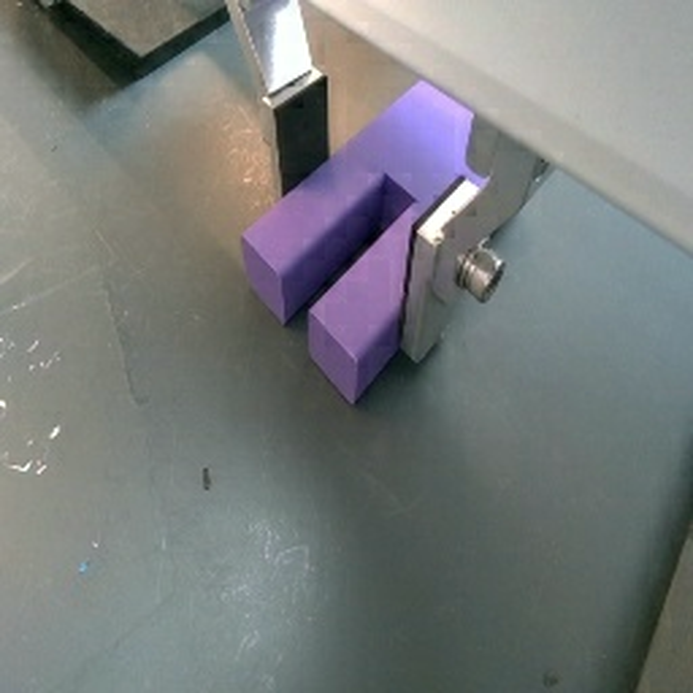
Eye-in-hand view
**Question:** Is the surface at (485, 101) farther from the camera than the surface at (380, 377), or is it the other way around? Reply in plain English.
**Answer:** The surface at (380, 377) lies farther out.

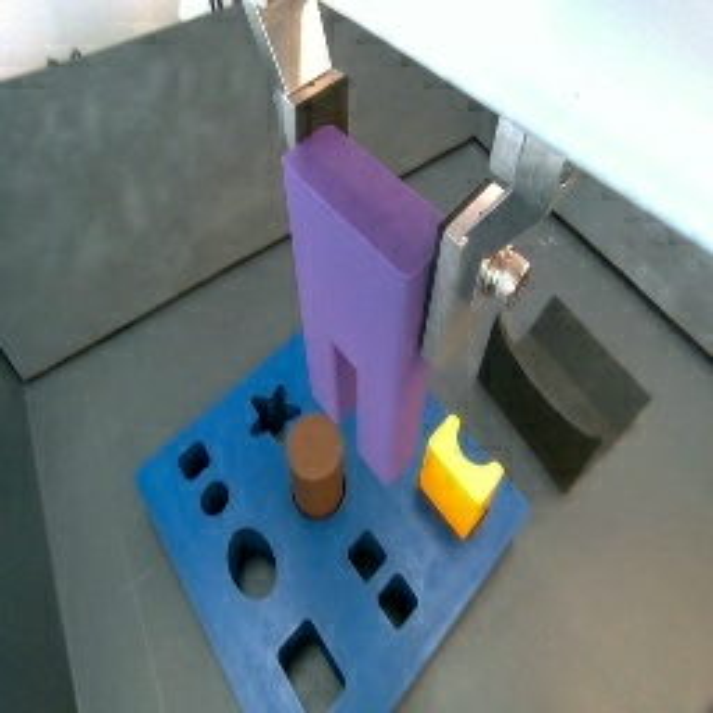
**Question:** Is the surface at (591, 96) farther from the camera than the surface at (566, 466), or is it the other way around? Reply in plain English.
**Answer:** The surface at (566, 466) lies farther out.

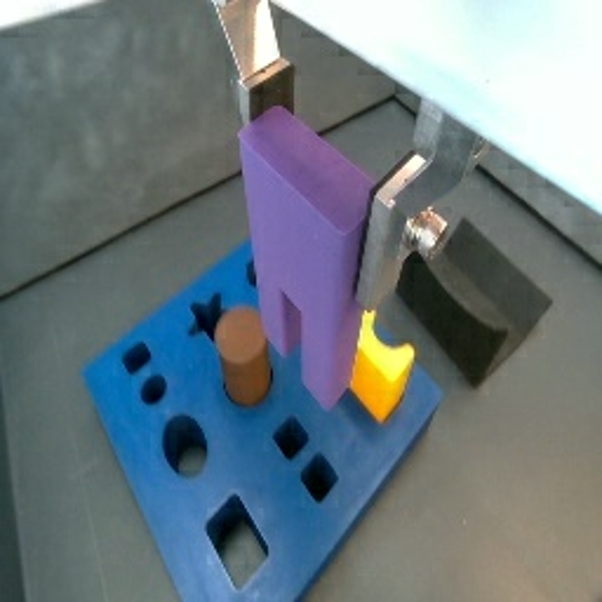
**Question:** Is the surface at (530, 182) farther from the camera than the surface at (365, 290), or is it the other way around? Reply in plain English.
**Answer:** The surface at (530, 182) lies farther out.

